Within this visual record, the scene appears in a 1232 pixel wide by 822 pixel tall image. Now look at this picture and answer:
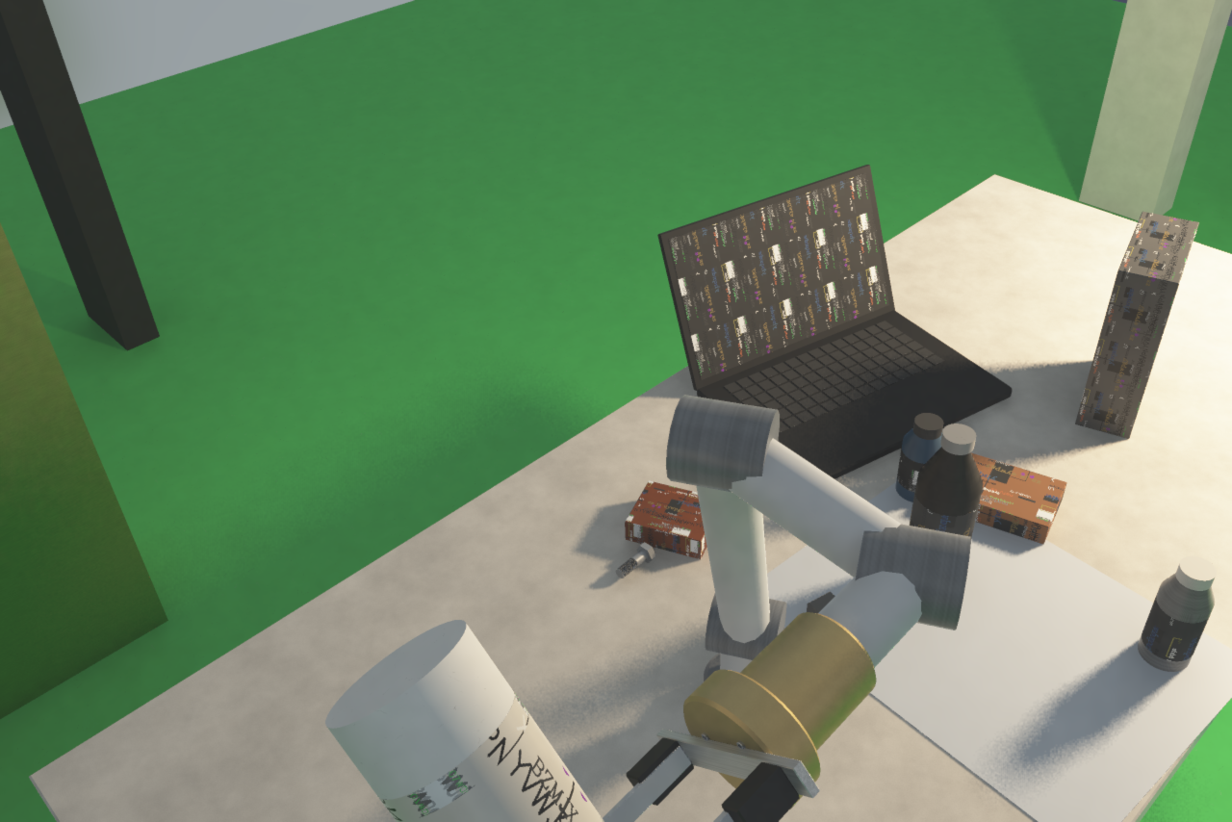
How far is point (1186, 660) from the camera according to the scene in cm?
102.8

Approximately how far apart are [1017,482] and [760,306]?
385 millimetres

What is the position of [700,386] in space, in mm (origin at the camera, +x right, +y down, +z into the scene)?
(105, -31, 1387)

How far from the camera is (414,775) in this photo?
1.568ft

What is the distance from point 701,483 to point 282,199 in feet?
11.532

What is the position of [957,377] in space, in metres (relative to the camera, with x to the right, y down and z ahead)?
(0.424, -0.041, 1.385)

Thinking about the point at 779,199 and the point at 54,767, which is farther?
the point at 779,199

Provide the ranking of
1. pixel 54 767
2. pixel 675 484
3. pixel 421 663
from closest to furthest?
pixel 421 663 → pixel 54 767 → pixel 675 484

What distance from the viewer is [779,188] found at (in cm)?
382.7

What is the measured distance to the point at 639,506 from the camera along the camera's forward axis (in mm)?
1199

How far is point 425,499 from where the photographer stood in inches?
104.04

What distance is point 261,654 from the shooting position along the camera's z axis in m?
1.093

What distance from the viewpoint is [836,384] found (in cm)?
138.3

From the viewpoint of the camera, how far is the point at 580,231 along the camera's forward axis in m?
3.638

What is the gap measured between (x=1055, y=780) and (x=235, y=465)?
225.1cm

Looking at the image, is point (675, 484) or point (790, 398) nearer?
point (675, 484)

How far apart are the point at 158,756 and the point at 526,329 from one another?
226.4cm

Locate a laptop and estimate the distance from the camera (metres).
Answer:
[813,324], 1.452 metres
